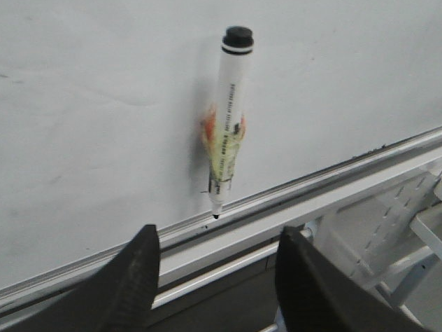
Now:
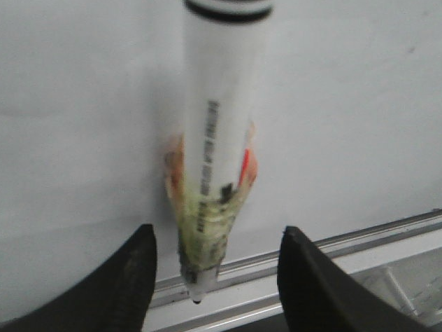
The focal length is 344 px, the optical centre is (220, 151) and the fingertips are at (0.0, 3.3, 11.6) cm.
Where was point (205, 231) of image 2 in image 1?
[226, 153]
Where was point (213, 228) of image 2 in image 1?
[229, 151]
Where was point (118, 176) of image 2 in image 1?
[176, 137]
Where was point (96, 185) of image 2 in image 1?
[165, 142]
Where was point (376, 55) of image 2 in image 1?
[296, 62]
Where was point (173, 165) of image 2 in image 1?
[206, 125]
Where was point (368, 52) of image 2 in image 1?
[292, 61]
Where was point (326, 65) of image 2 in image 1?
[274, 68]
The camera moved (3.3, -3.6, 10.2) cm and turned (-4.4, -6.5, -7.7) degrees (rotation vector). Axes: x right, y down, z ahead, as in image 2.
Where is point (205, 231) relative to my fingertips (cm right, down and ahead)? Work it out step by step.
Match in image 1: (226, 153)
Lens distortion: small
Without the rotation = (226, 153) rotated by (4.4, 6.5, 7.7) degrees = (267, 130)
Shift in y = 130 - 231 = -101 px
Pixels from centre = 130 - 151 = -21 px
Depth = (focal length × move down - pixels from centre × move ahead) / shift = (344 × (-3.6) - (-21) × 10.2) / (-101) = (-1238.4 - (-214.2)) / (-101) = -1024.2 / (-101) = 10.1 cm
Right of the camera = (x - centre x) × depth / focal length = (205 - 220) × 10.1 / 344 = -0.4 cm
Down from the camera = (y - centre y) × depth / focal length = (231 - 151) × 10.1 / 344 = 2.3 cm
From the fingertips = (right, down, depth) - fingertips = (-0.4, 2.3, 10.1) - (0.0, 3.3, 11.6) = (-0.4, -1.0, -1.5) cm
Would closing now pinch that exact spot? maybe
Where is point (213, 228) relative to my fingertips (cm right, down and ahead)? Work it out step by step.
Match in image 1: (229, 151)
Lens distortion: small
Without the rotation = (229, 151) rotated by (4.4, 6.5, 7.7) degrees = (270, 128)
Shift in y = 128 - 228 = -100 px
Pixels from centre = 128 - 151 = -23 px
Depth = (focal length × move down - pixels from centre × move ahead) / shift = (344 × (-3.6) - (-23) × 10.2) / (-100) = (-1238.4 - (-234.6)) / (-100) = -1003.8 / (-100) = 10.0 cm
Right of the camera = (x - centre x) × depth / focal length = (213 - 220) × 10.0 / 344 = -0.2 cm
Down from the camera = (y - centre y) × depth / focal length = (228 - 151) × 10.0 / 344 = 2.2 cm
From the fingertips = (right, down, depth) - fingertips = (-0.2, 2.2, 10.0) - (0.0, 3.3, 11.6) = (-0.2, -1.1, -1.6) cm
Would closing now pinch that exact spot? maybe
